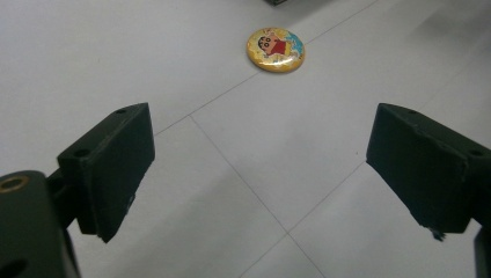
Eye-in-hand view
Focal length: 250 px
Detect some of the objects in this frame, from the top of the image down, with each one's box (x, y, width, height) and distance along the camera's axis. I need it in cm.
yellow round badge: [247, 28, 58, 44], 18.3 cm
black plastic object: [367, 103, 124, 132], 7.3 cm
black plastic object: [58, 103, 96, 139], 7.7 cm

